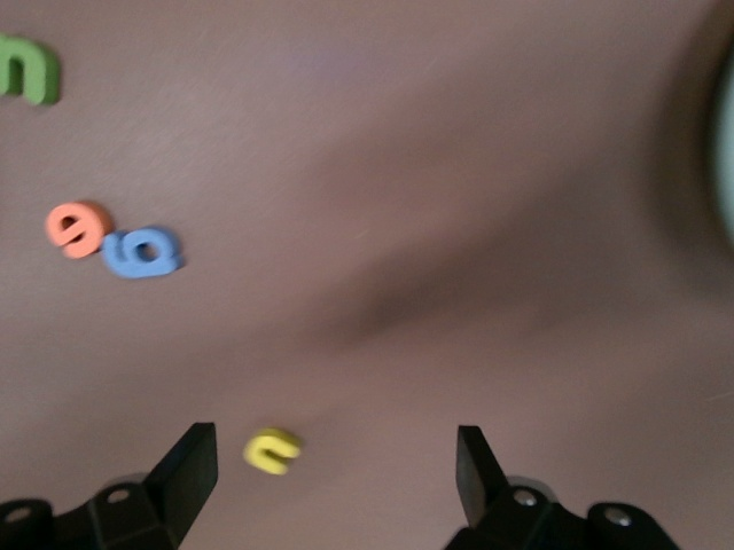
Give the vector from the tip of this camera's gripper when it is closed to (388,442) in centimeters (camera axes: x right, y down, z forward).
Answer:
(2.2, 3.8, 9.8)

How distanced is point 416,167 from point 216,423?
0.596 feet

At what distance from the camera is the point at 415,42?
198 mm

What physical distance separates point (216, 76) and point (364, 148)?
0.244 feet

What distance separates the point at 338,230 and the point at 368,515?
182 mm

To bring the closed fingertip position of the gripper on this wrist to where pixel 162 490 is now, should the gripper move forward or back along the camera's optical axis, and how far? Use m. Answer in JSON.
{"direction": "back", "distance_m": 0.050}

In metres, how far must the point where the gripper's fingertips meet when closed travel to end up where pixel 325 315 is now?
0.083

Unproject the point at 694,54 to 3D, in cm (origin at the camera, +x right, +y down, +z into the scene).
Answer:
(14.7, -10.1, 19.9)

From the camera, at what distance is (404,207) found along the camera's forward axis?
0.220 m

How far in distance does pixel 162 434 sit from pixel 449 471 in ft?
0.563

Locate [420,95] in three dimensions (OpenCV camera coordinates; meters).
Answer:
(0.023, -0.084, 0.204)

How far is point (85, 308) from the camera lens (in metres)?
0.233

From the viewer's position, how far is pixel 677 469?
271 millimetres

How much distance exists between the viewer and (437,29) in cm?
19.6

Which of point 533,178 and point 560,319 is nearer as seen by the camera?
point 533,178

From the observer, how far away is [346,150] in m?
0.211

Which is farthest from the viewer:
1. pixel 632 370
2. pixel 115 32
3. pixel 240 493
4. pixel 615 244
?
pixel 240 493

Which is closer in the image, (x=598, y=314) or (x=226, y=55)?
(x=226, y=55)

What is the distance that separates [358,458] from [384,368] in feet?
0.206

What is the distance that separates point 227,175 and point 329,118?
0.056 m

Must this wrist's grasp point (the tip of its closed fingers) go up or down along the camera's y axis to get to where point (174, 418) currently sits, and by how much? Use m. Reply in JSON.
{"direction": "down", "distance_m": 0.022}

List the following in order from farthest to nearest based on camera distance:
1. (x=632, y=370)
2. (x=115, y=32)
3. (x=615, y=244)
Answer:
1. (x=632, y=370)
2. (x=615, y=244)
3. (x=115, y=32)

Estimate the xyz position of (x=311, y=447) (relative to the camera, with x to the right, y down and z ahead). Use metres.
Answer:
(-0.035, 0.101, 0.261)

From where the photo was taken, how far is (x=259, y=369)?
245 mm

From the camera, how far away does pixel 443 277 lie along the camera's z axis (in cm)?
23.1

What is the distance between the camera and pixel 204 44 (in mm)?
196
